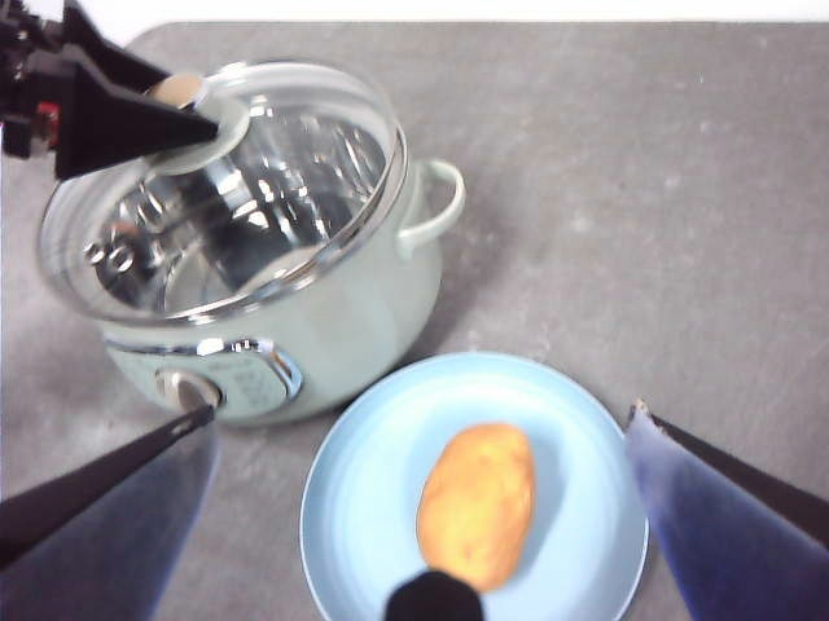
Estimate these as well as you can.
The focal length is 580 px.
tool-frame planar gripper move to the lid	left by 11.1 cm, up by 1.7 cm
planar end effector move to the potato	right by 2.8 cm, down by 13.2 cm
the potato approach depth from the gripper tips	13.2 cm
the lid approach depth from the gripper tips	37.1 cm
